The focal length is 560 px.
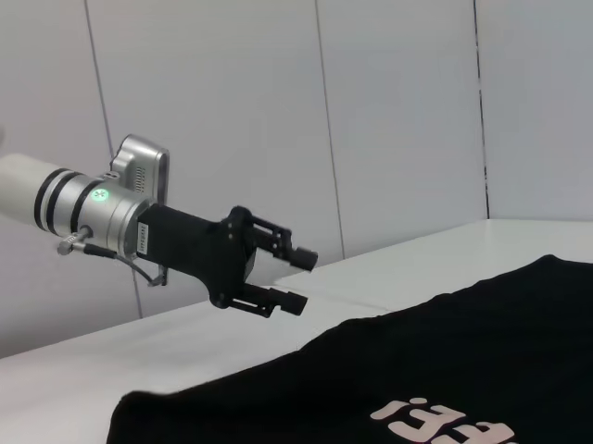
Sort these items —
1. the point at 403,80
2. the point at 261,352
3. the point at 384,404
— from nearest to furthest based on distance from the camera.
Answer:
the point at 384,404 < the point at 261,352 < the point at 403,80

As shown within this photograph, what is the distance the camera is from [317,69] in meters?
0.992

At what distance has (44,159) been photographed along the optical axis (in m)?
0.775

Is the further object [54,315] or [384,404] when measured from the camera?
[54,315]

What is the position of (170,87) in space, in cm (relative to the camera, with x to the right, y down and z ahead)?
(-20.0, -20.7, 85.8)

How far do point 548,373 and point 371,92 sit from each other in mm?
700

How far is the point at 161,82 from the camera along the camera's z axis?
85.0 centimetres

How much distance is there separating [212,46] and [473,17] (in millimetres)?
593

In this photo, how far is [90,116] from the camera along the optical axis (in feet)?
2.629

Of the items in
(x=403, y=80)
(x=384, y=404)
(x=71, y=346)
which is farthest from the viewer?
(x=403, y=80)

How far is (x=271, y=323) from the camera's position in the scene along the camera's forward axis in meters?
0.709

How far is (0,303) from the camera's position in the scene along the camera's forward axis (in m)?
0.762

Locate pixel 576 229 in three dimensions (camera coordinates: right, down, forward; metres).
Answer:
(0.500, 0.012, 1.033)

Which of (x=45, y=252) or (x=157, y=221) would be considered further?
(x=45, y=252)

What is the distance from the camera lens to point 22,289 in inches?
30.52

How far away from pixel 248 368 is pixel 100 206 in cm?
20.9

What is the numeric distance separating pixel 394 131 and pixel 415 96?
0.288 ft

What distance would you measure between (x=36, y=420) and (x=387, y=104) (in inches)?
31.92

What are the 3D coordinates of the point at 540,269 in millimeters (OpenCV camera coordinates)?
(337, 65, 800)

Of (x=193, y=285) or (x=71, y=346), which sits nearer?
(x=71, y=346)

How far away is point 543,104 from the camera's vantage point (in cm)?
110.1

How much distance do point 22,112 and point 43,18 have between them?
128 mm

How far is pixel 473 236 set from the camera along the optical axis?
3.602 ft
